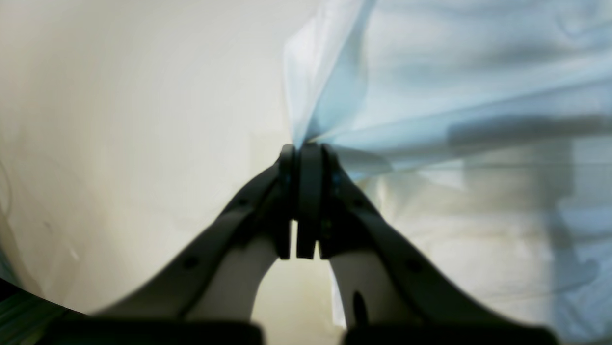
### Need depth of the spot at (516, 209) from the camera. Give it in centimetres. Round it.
around 14 cm

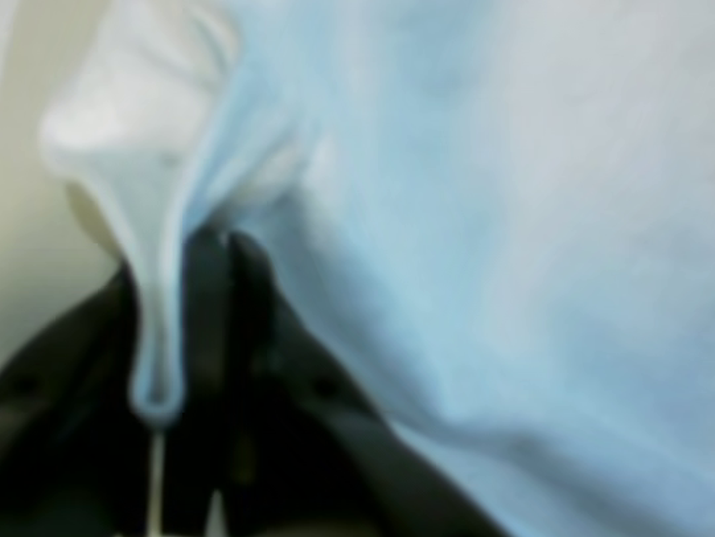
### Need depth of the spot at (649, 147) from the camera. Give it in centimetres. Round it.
around 17 cm

